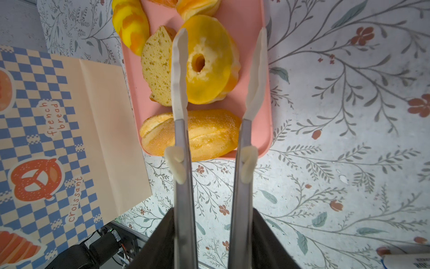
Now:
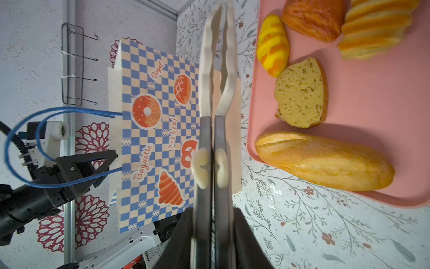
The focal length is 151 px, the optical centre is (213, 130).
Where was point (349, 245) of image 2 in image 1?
hidden
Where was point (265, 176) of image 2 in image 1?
[165, 168]
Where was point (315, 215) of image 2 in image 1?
[210, 191]
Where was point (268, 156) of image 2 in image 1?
[147, 147]
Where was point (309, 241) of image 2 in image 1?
[212, 218]
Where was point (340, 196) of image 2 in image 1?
[221, 165]
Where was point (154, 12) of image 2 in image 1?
out of view
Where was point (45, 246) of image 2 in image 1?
out of view
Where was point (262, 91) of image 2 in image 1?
[138, 75]
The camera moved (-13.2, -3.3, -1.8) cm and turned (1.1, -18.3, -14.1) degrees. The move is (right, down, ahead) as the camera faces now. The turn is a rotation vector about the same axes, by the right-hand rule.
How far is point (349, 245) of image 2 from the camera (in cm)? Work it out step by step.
Match in image 1: hidden, so can't triangulate
Estimated depth ≈ 23.5 cm
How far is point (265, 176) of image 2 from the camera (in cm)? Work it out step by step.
Match in image 1: (165, 168)
Lens distortion: small
Without the rotation = (165, 168) rotated by (-1.1, 18.3, 14.1) degrees = (207, 162)
Shift in x = 207 − 265 = -58 px
Pixels from centre = 207 − 213 = -6 px
Depth = (focal length × move right − pixels from centre × move ahead) / shift = (151 × (-13.2) − (-6) × (-1.8)) / (-58) = (-1993.2 − 10.8) / (-58) = -2004 / (-58) = 34.6 cm
